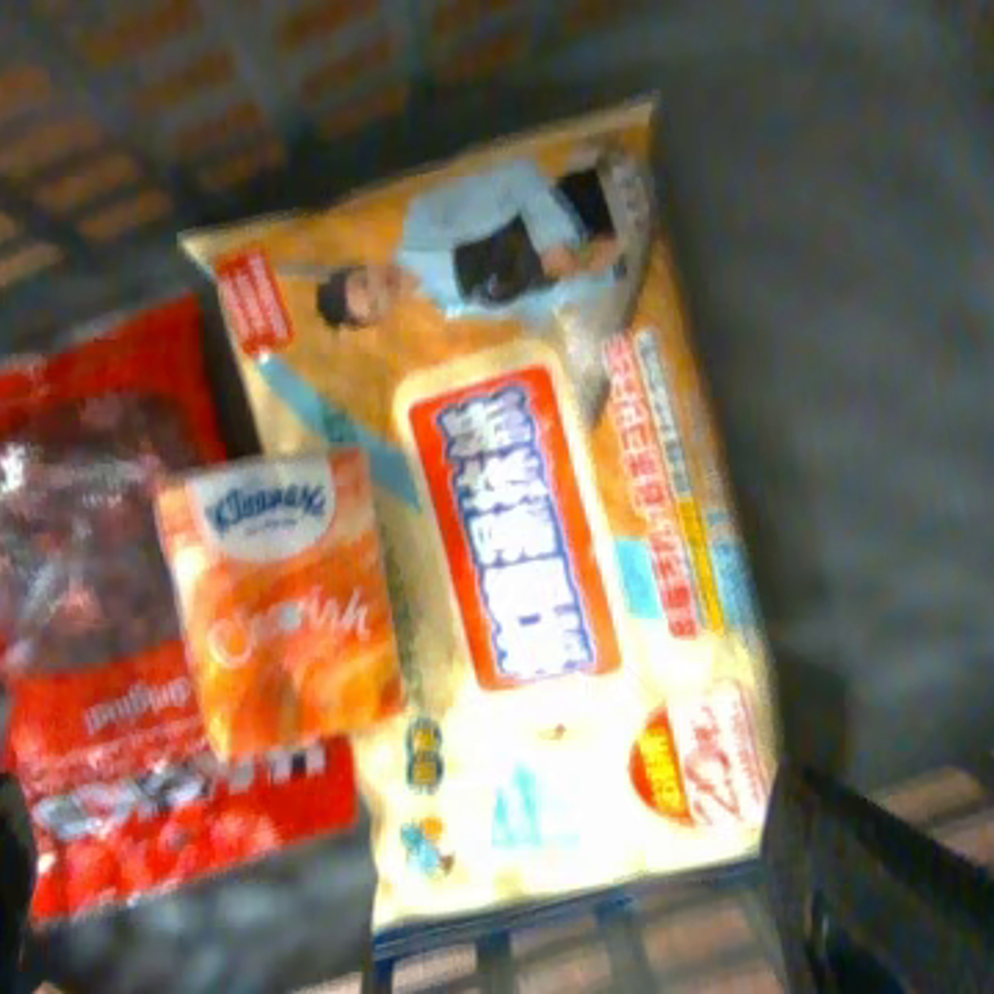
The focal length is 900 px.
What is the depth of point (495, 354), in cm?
25.3
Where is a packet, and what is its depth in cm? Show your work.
Position in the image: (454, 318)
Edge pixels: (418, 176), (615, 880)
Apparent size = sqrt((615 - 418)^2 + (880 - 176)^2) = 731 px
True size ≈ 21.5 cm
Distance = focal length * true size / apparent size = 900 * 21.5 / 731 = 26.5 cm
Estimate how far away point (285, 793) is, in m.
0.275
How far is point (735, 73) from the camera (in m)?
0.252
